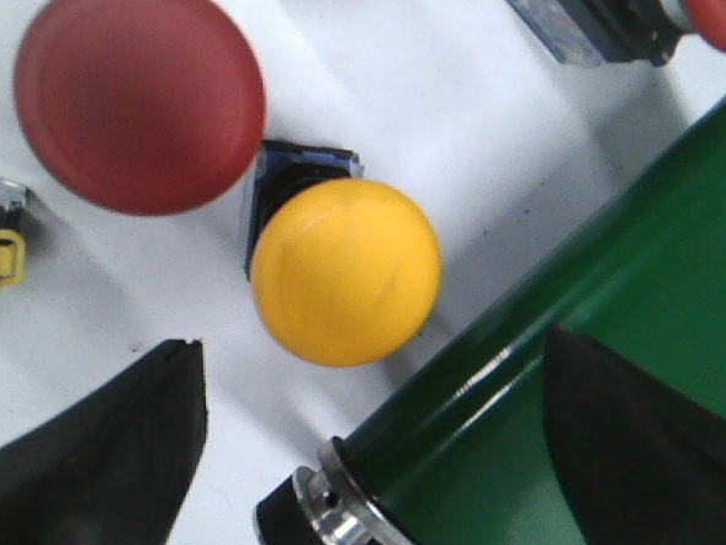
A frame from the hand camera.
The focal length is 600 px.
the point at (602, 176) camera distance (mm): 213
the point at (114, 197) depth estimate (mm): 99
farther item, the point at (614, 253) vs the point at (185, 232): point at (185, 232)
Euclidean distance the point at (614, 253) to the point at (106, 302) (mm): 140
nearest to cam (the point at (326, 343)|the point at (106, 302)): point at (326, 343)
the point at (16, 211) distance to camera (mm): 148
